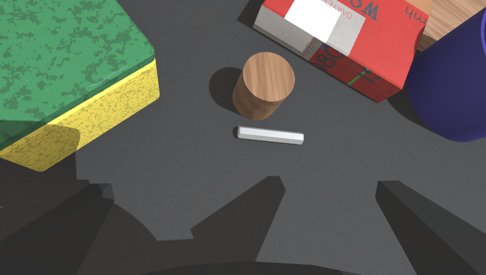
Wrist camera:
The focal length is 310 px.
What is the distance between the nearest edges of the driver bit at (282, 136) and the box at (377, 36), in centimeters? 3.8 centimetres
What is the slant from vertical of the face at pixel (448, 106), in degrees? 0 degrees
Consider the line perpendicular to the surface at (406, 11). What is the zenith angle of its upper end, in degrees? 0 degrees
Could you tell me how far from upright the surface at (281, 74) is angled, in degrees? 90 degrees
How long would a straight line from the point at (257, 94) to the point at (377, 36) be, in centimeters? 7.3 centimetres
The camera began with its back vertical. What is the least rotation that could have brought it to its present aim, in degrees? 71 degrees
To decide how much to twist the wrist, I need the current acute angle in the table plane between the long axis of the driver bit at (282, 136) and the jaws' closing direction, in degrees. 3 degrees
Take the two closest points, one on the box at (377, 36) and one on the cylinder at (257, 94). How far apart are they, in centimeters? 2.3 centimetres
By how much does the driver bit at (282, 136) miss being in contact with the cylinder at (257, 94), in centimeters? 0.4 centimetres
